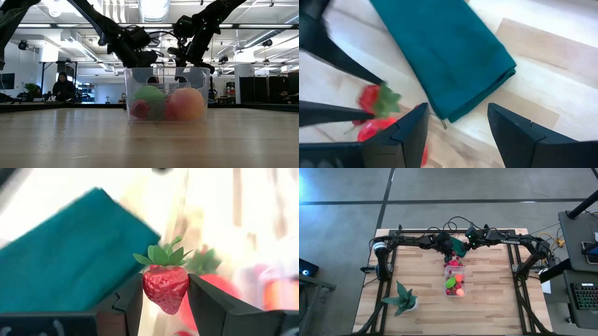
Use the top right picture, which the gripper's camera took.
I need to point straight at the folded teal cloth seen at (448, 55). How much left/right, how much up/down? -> Pointing the fingers straight at the folded teal cloth seen at (448, 55) calls for a shift of 1.0 centimeters to the left and 1.8 centimeters up.
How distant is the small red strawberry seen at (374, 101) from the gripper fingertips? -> Right now, the small red strawberry seen at (374, 101) is 9.1 centimeters from the gripper tips.
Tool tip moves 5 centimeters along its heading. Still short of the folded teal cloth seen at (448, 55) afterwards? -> Yes.
